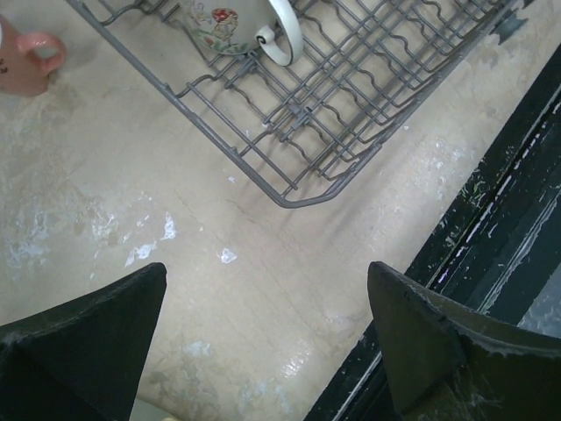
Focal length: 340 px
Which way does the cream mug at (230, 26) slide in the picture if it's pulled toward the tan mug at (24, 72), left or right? left
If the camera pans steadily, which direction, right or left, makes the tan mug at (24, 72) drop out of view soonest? right
